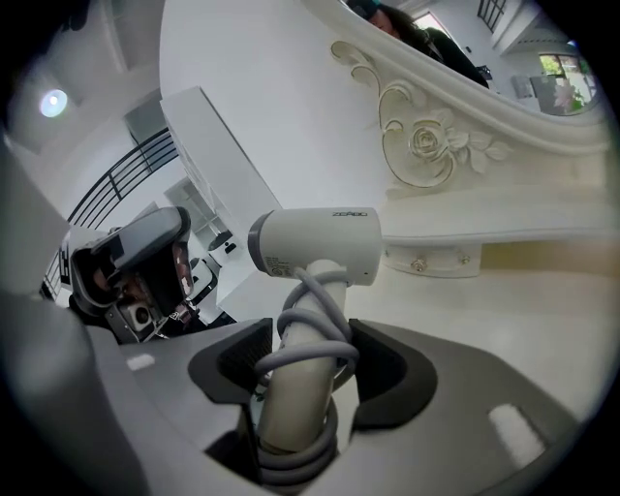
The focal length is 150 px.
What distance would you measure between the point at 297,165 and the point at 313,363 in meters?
0.553

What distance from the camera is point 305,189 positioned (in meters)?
0.555

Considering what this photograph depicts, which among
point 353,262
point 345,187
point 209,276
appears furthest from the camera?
point 209,276

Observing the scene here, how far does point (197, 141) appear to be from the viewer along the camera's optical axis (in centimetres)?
53.6

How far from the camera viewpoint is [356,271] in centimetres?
10.7

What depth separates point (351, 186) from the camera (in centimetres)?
39.8

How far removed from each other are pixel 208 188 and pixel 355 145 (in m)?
0.791

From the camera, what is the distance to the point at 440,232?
153 mm

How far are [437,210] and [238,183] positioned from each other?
2.616 ft

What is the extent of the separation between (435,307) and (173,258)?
1.064ft

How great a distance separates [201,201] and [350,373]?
14.368 feet

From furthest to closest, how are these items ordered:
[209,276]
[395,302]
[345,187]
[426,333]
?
1. [209,276]
2. [345,187]
3. [395,302]
4. [426,333]

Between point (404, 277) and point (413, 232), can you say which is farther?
point (404, 277)

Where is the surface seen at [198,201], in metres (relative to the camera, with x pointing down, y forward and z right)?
(-1.143, 3.135, -2.875)

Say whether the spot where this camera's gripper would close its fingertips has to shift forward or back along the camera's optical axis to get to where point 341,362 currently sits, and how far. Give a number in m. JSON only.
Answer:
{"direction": "back", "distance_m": 0.029}

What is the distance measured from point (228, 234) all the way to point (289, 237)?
2.352 metres

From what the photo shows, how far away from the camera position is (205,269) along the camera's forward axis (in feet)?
5.732

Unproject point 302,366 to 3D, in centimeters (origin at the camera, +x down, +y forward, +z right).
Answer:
(6.4, 6.5, -0.4)

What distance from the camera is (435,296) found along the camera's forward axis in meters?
0.172

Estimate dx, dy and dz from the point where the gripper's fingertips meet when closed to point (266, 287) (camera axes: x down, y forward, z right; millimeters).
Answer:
(187, 714, -245)

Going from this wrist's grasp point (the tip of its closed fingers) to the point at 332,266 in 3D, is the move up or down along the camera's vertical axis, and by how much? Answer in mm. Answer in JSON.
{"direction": "up", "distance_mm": 38}

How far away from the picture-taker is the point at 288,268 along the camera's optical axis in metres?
0.115

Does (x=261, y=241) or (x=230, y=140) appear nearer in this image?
(x=261, y=241)

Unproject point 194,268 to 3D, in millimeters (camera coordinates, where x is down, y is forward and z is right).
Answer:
(294, 1608, -1513)

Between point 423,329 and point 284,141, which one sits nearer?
point 423,329

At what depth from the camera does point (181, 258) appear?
12.1 cm

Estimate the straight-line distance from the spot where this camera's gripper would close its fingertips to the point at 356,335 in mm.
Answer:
43
